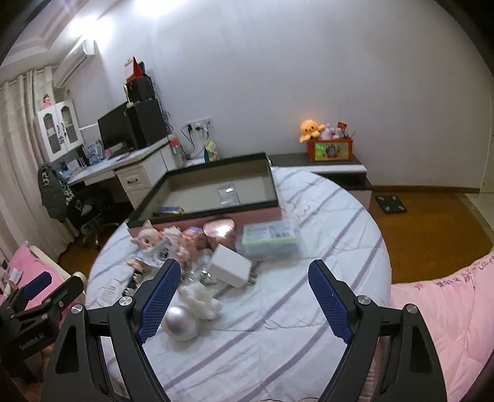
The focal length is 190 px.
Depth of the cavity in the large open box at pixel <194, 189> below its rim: 0.05m
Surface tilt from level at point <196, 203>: 0 deg
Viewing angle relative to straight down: 59 deg
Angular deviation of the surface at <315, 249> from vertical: 90 deg
